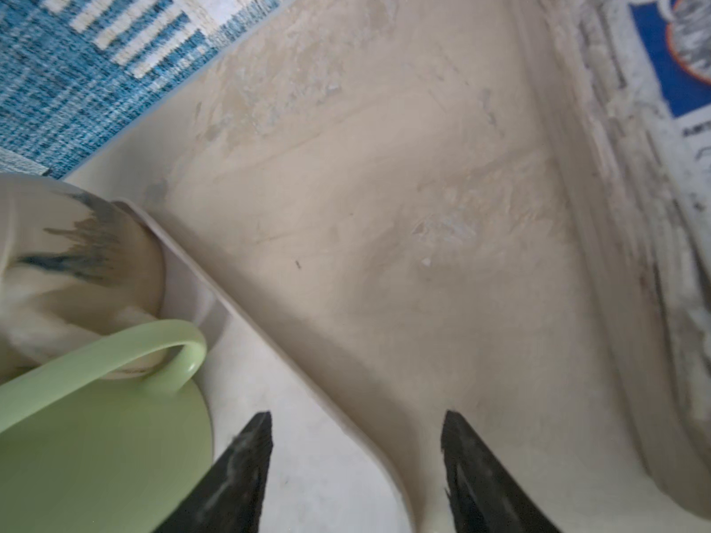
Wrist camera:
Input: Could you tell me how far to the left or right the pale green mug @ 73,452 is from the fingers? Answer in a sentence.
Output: The sideways correction needed to align the end effector with the pale green mug @ 73,452 is 10.4 centimetres left.
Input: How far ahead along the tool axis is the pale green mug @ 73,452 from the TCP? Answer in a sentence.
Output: The gripper's remaining advance to be level with the pale green mug @ 73,452 is 0.9 centimetres.
